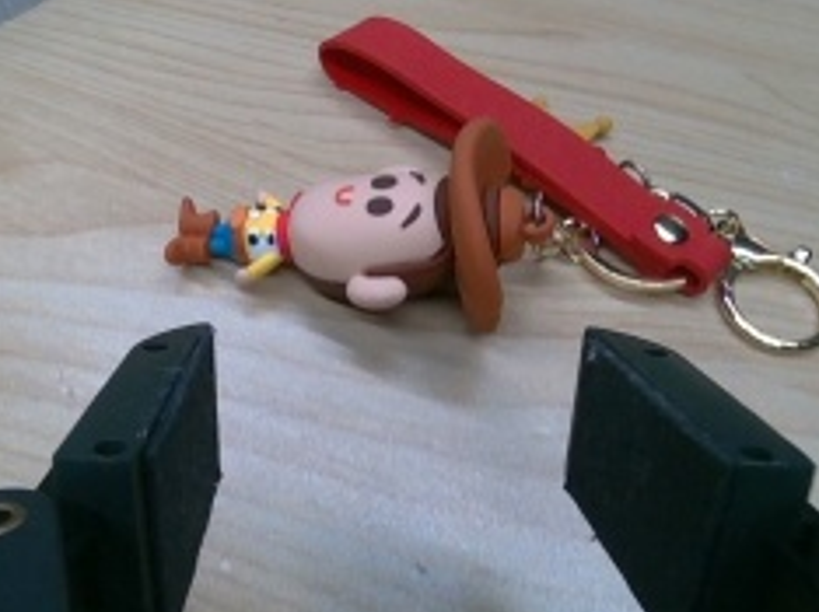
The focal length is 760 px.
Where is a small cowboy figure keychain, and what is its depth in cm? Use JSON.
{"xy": [400, 232], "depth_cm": 13.9}
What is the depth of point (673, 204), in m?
0.162
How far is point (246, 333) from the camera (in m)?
0.155
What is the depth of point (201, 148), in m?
0.184
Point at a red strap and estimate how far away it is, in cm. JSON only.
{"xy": [383, 61], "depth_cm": 17.9}
